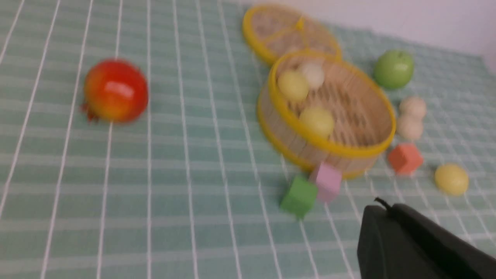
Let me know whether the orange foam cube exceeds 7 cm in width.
Nope.

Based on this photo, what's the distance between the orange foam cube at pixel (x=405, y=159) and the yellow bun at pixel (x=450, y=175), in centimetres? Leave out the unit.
8.2

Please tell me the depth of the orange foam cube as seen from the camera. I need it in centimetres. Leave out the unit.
56.1

